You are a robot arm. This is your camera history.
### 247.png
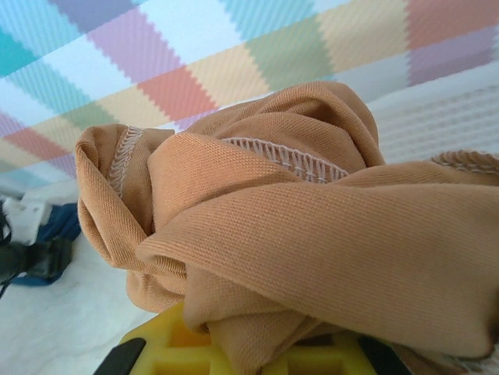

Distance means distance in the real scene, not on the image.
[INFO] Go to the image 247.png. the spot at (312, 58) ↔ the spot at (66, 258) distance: 552 mm
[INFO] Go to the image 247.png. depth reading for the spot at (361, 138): 90 mm
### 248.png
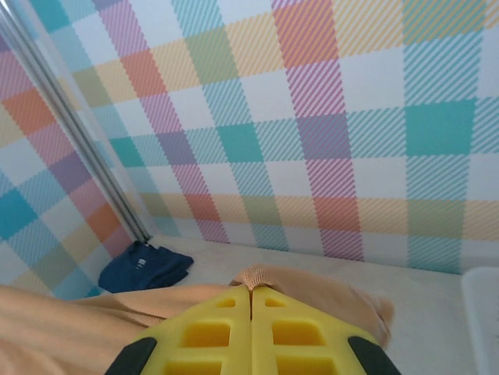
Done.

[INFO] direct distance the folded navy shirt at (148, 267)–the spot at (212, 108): 448 mm
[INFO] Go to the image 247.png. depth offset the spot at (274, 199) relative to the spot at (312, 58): -320 mm
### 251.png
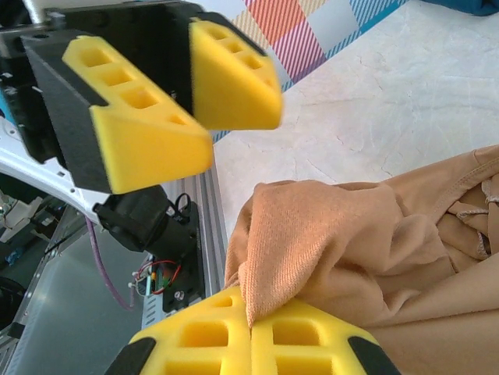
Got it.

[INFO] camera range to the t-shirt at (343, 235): 82 mm
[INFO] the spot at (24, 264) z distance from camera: 3425 mm
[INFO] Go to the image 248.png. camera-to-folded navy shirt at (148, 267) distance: 795 mm
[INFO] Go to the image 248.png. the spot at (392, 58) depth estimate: 432 mm
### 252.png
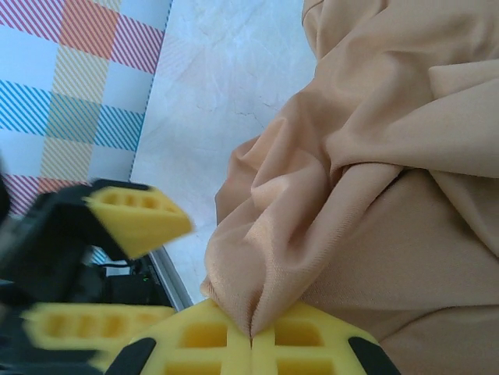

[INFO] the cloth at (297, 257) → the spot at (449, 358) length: 94 mm
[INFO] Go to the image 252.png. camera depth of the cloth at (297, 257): 82 mm
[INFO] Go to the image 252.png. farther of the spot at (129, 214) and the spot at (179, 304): the spot at (179, 304)
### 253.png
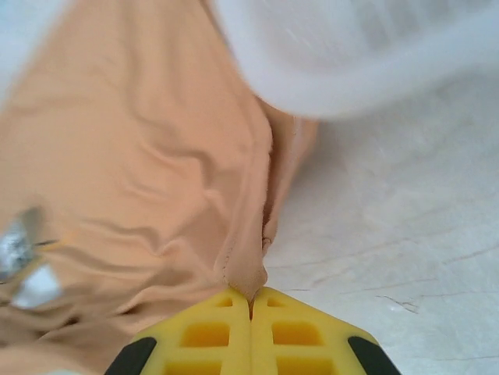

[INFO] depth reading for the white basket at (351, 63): 189 mm
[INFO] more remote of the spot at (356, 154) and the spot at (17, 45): the spot at (17, 45)
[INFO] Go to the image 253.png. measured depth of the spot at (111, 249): 283 mm
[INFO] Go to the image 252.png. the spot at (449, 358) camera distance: 123 mm
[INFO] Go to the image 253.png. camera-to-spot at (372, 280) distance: 177 mm
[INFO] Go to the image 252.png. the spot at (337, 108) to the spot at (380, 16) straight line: 52 mm
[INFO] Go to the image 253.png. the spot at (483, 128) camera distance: 157 mm
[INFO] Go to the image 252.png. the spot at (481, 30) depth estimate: 138 mm
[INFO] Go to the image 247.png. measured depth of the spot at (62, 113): 506 mm
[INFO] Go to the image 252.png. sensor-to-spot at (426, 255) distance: 124 mm
